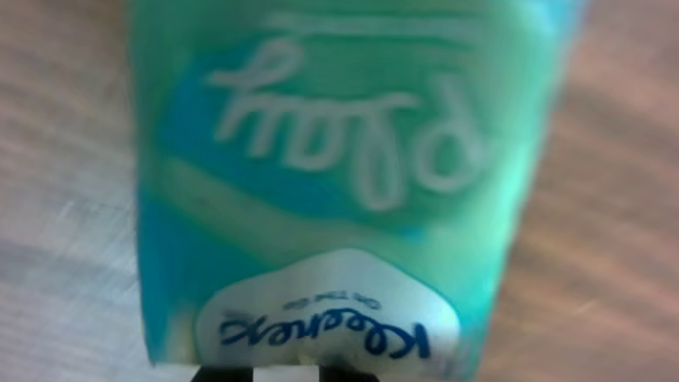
Between the surface at x=388, y=220 and the surface at x=570, y=300, the greater distance from the camera belongs to the surface at x=570, y=300.
The camera sees the surface at x=499, y=4 at a depth of 6.9 centimeters.
The range from the camera to the surface at x=119, y=128 is 7.4 centimeters.
The depth of the surface at x=52, y=185 is 7.7 centimeters.
